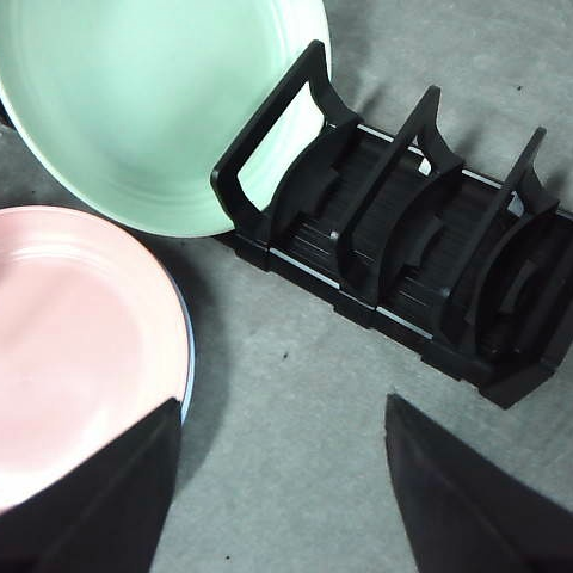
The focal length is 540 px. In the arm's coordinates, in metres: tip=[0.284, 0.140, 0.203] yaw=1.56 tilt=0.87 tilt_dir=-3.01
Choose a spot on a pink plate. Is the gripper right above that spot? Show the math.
Pink plate: at (22, 359)
Going straight down, the gripper lands at: (335, 500)
Error right in the picture ≈ -0.181 m
Error up in the picture ≈ 0.077 m
Picture right, in the arm's axes = (cos(yaw), sin(yaw)) = (cos(1.56), sin(1.56)) = (0.011, 1.000)
Picture up, in the arm's axes = (-sin(yaw), cos(yaw)) = (-1.000, 0.011)
Move = error right × picture right + error up × picture up = -0.181 × (0.011, 1.000) + 0.077 × (-1.000, 0.011) = (-0.079, -0.180) m
Goal = tip + move = (0.284, 0.140) + (-0.079, -0.180) = (0.205, -0.040) m
Distance to move = √((-0.079)² + (-0.180)²) = 0.197 m
Lined up (within 0.02 m)? 0.197 ≥ 0.02, so no
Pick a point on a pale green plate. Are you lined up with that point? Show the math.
Pale green plate: at (141, 108)
Going straight down, the gripper lands at: (335, 500)
Error right in the picture ≈ -0.093 m
Error up in the picture ≈ 0.193 m
Picture right, in the arm's axes = (cos(yaw), sin(yaw)) = (cos(1.56), sin(1.56)) = (0.011, 1.000)
Picture up, in the arm's axes = (-sin(yaw), cos(yaw)) = (-1.000, 0.011)
Move = error right × picture right + error up × picture up = -0.093 × (0.011, 1.000) + 0.193 × (-1.000, 0.011) = (-0.194, -0.091) m
Goal = tip + move = (0.284, 0.140) + (-0.194, -0.091) = (0.090, 0.049) m
Distance to move = √((-0.194)² + (-0.091)²) = 0.214 m
Lined up (within 0.02 m)? 0.214 ≥ 0.02, so no
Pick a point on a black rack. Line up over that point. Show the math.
Black rack: at (426, 275)
Going straight down, the gripper lands at: (335, 500)
Error right in the picture ≈ 0.059 m
Error up in the picture ≈ 0.120 m
Picture right, in the arm's axes = (cos(yaw), sin(yaw)) = (cos(1.56), sin(1.56)) = (0.011, 1.000)
Picture up, in the arm's axes = (-sin(yaw), cos(yaw)) = (-1.000, 0.011)
Move = error right × picture right + error up × picture up = 0.059 × (0.011, 1.000) + 0.120 × (-1.000, 0.011) = (-0.119, 0.060) m
Goal = tip + move = (0.284, 0.140) + (-0.119, 0.060) = (0.165, 0.200) m
Distance to move = √((-0.119)² + 0.060²) = 0.133 m
Lined up before moving (within 0.02 m)? 0.133 ≥ 0.02, so no
